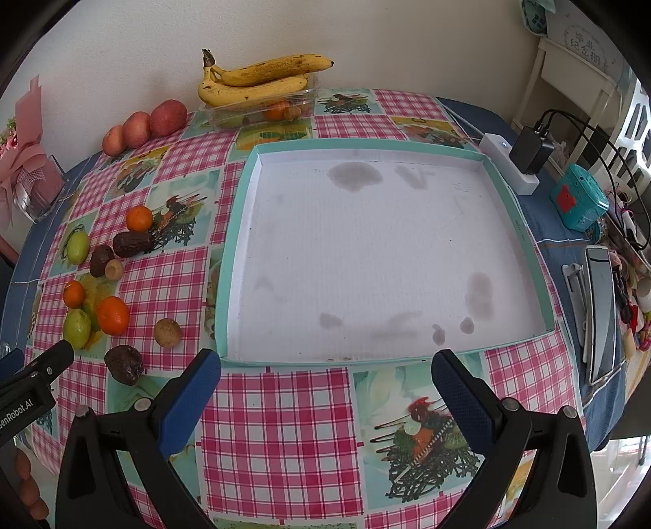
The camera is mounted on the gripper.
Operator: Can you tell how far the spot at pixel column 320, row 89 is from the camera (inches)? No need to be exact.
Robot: It's roughly 15 in from the lens.
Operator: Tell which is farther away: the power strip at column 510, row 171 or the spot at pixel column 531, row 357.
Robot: The power strip at column 510, row 171, I'd say.
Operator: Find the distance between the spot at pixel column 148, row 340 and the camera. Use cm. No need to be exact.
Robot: Its depth is about 19 cm.
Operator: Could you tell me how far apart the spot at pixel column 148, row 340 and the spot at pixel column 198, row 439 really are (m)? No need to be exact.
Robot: Estimated: 0.10 m.
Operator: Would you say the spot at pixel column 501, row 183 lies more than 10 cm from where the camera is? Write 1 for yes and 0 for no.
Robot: 1
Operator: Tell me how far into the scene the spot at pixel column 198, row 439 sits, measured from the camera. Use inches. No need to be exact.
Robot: The camera is 6 in from the spot at pixel column 198, row 439.
